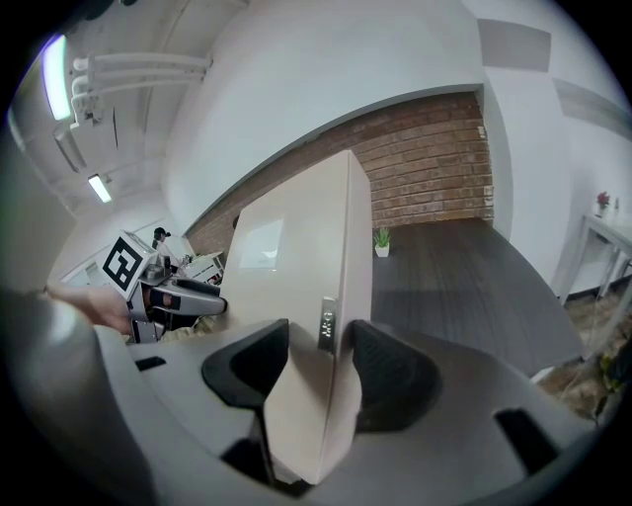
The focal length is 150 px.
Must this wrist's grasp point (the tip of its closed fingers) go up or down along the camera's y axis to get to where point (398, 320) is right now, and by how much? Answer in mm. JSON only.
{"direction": "down", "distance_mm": 130}

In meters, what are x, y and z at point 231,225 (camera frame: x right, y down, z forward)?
(-1.205, -0.292, 1.813)

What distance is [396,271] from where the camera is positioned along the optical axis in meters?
0.50

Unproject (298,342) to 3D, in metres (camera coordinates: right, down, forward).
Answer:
(-0.016, 0.068, 0.095)

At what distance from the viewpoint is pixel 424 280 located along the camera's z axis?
40.6cm

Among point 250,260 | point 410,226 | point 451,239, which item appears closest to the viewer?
point 250,260

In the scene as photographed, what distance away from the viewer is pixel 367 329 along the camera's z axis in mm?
74

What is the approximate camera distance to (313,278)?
0.10 metres

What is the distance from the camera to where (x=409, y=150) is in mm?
641

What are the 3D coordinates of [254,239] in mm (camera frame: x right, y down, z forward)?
(-74, -9, 157)

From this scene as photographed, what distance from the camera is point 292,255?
119 millimetres

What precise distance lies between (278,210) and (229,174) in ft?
4.84

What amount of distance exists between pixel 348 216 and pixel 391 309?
0.36 meters

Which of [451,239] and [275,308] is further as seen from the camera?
[451,239]

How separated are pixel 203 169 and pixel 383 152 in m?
1.90

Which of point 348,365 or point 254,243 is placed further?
point 254,243

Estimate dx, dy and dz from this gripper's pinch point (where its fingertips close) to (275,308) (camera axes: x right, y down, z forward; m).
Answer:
(-0.031, -0.003, 0.007)

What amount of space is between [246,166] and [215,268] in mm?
1347

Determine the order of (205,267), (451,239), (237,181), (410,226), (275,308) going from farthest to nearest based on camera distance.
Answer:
(205,267) → (237,181) → (410,226) → (451,239) → (275,308)

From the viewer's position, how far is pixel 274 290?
0.12 meters

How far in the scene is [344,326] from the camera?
3.38 inches

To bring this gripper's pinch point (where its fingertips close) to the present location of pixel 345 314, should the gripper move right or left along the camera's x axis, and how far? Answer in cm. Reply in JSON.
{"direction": "right", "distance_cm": 2.2}

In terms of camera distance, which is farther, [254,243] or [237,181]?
[237,181]

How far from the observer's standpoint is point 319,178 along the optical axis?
12.9 cm

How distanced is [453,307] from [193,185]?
9.146 ft

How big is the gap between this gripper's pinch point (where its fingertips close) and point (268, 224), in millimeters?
100

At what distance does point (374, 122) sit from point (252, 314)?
986 millimetres
